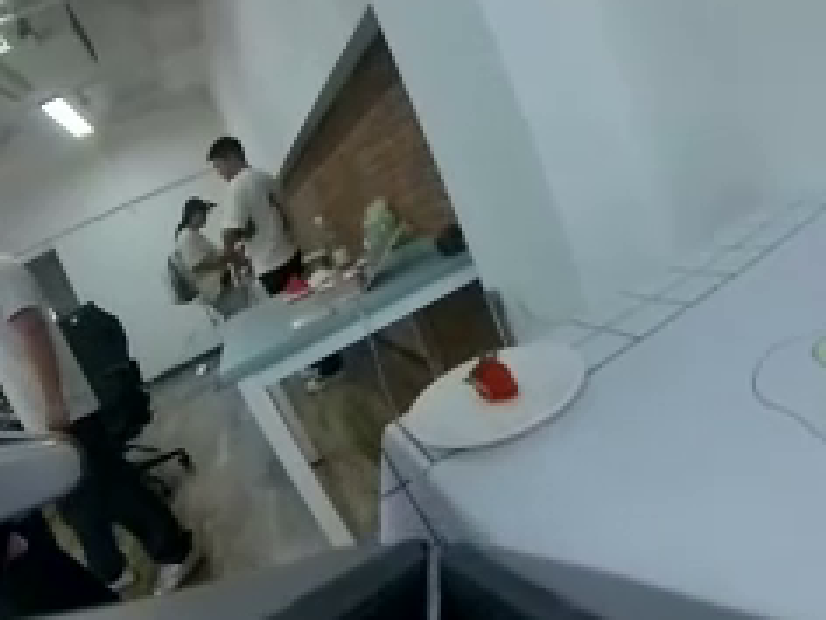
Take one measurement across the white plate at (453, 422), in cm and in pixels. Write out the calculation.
Actual size ≈ 15.3 cm
Edge pixels: (407, 430), (585, 366)
Apparent size = sqrt((585 - 407)^2 + (430 - 366)^2) = 189 px
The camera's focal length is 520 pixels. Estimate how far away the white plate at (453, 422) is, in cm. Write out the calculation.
Depth = focal length * actual size / apparent size = 520 * 15.3 / 189 = 42.1 cm
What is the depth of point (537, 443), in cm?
35.1
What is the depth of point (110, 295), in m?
5.018
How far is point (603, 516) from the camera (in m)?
0.259
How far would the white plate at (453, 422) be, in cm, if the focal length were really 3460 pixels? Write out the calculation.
Depth = focal length * actual size / apparent size = 3460 * 15.3 / 189 = 280.1 cm
